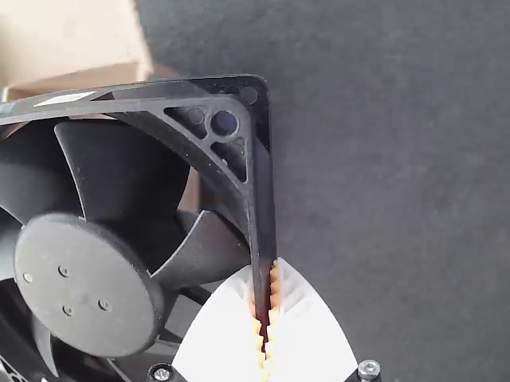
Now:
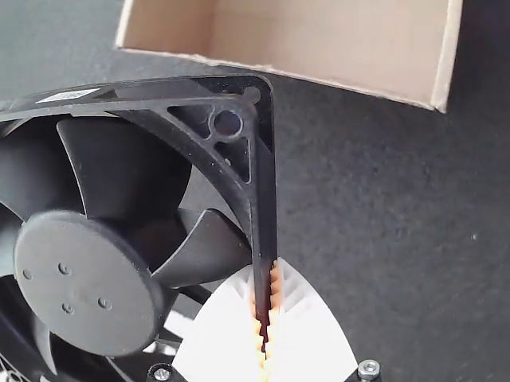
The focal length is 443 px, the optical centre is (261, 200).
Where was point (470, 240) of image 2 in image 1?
hidden
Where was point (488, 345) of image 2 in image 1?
out of view
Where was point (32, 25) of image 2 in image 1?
out of view
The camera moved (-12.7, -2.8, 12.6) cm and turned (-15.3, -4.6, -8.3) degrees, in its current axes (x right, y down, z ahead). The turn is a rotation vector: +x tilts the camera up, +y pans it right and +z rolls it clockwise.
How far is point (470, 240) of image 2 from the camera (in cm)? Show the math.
In image 1: hidden, so can't triangulate
Depth ≈ 24.2 cm
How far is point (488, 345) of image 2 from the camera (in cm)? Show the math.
In image 1: out of view, so can't triangulate
Depth ≈ 24.6 cm
